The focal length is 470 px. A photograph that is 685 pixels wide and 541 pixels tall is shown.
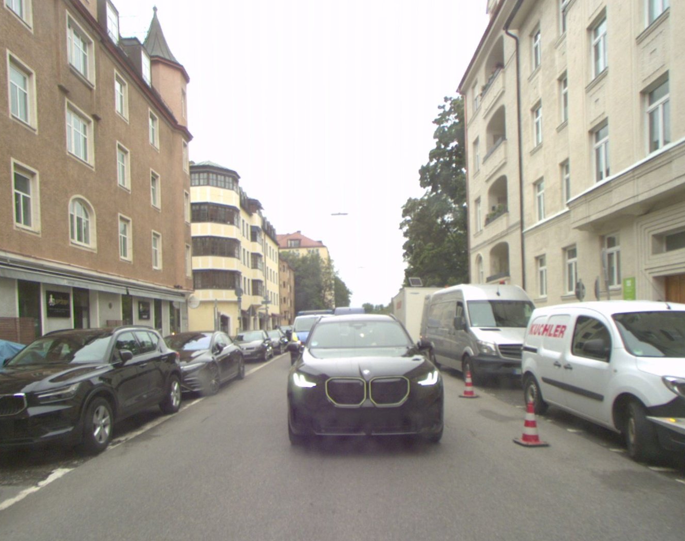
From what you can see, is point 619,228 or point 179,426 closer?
point 179,426

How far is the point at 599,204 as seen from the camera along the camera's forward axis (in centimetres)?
1679

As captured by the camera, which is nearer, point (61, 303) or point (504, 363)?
point (504, 363)

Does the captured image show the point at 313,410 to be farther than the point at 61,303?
No

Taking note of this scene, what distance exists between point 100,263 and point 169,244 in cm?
819

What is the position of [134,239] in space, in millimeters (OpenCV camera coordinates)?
(-10272, -1461, 22687)

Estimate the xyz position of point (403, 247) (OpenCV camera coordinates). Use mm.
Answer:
(5900, -2051, 48595)

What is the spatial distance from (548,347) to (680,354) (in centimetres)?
159

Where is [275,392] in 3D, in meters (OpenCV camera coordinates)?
(-1.74, 3.06, 11.31)

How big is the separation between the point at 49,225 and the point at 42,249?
96cm

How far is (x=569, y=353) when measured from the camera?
6412mm

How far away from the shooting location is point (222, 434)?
22.8 feet

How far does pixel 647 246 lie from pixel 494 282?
13.9m

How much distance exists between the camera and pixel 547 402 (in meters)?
7.00

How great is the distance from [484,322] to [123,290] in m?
15.6

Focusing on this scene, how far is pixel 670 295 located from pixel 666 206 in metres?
2.63

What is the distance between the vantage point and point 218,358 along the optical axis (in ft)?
36.3

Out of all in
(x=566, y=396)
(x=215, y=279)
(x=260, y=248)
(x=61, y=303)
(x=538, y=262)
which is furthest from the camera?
(x=260, y=248)

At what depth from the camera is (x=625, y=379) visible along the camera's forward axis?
516cm

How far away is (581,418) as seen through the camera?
592 centimetres

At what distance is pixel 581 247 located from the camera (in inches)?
750

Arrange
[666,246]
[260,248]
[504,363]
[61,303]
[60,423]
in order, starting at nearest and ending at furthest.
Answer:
1. [60,423]
2. [504,363]
3. [666,246]
4. [61,303]
5. [260,248]

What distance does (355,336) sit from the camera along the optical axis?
7183mm
